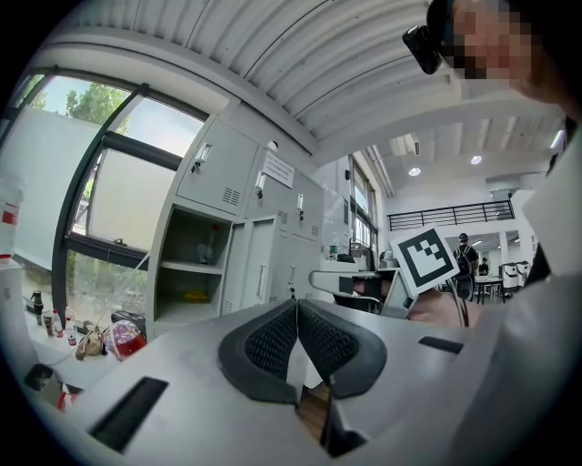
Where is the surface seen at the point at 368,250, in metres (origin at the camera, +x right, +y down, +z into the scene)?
(1.375, 0.331, 2.319)

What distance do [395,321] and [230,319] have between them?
9.9 cm

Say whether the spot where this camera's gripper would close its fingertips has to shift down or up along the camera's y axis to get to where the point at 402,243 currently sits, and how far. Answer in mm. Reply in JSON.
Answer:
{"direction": "up", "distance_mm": 42}

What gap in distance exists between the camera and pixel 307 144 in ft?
5.189

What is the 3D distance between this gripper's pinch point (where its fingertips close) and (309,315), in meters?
0.021

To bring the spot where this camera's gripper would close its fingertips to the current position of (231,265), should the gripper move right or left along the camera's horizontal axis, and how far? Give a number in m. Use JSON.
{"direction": "left", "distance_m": 0.250}

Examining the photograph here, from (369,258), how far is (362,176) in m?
3.671

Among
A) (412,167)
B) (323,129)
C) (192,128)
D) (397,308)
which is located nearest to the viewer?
(397,308)

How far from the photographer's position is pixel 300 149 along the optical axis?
161.8cm

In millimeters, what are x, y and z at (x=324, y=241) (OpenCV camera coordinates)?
(229, 67, 1006)

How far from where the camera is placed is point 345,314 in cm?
8.0

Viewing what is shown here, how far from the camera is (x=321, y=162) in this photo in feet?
5.898

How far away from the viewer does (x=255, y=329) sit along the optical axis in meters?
0.064

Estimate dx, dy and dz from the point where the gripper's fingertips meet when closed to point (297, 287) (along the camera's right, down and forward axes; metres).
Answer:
(0.017, 0.262, 0.653)

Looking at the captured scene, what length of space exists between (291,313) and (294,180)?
0.821 m

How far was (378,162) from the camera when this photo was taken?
4207 millimetres

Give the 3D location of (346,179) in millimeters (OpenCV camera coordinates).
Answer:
(1066, -1058, 2542)

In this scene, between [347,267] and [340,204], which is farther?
[340,204]

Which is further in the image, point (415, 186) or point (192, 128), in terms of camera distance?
point (415, 186)

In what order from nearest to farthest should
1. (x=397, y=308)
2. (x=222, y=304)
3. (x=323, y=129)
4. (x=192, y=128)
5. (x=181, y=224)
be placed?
(x=397, y=308), (x=222, y=304), (x=181, y=224), (x=192, y=128), (x=323, y=129)

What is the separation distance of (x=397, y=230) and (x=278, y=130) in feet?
19.713

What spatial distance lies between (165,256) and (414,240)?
94.4 cm

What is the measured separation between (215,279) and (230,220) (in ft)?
1.126

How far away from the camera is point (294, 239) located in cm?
77.9

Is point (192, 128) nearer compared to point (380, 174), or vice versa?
point (192, 128)

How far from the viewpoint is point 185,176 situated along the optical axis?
1.364ft

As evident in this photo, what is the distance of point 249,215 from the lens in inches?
23.55
